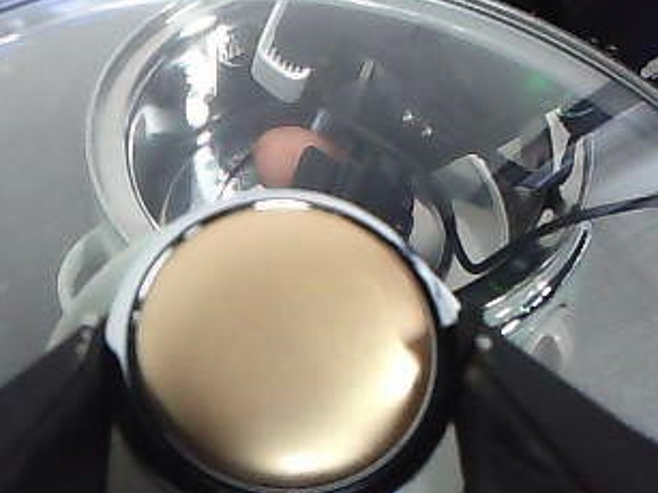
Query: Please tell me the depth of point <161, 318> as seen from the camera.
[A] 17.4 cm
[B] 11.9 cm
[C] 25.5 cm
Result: [B] 11.9 cm
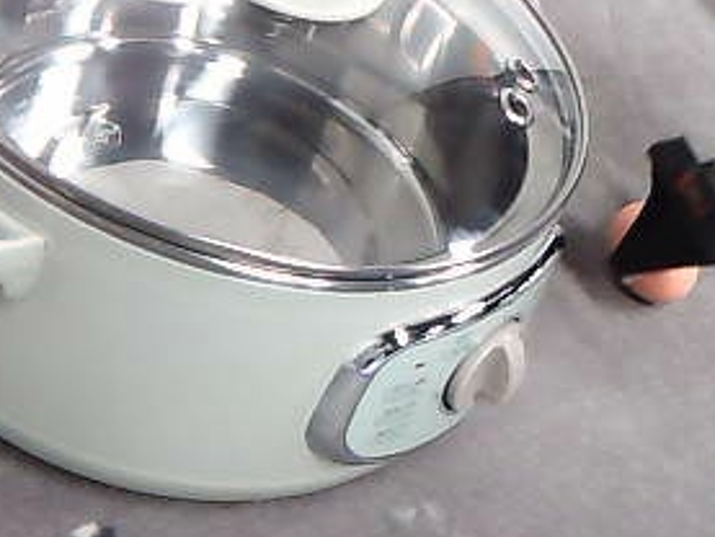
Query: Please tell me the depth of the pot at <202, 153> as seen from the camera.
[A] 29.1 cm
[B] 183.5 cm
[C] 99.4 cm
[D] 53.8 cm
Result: [D] 53.8 cm
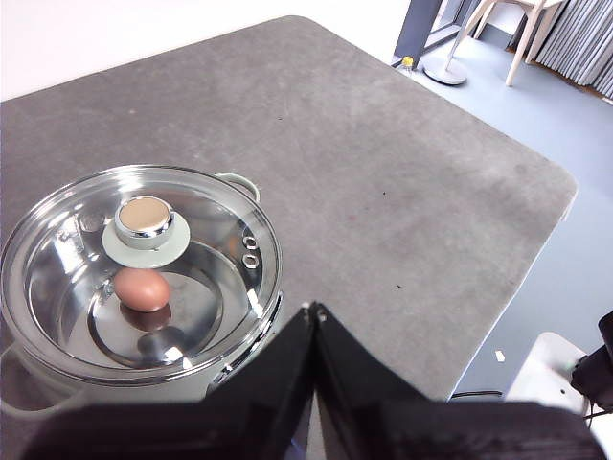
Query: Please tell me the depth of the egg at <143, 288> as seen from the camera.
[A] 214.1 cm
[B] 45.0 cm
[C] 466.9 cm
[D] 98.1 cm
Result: [B] 45.0 cm
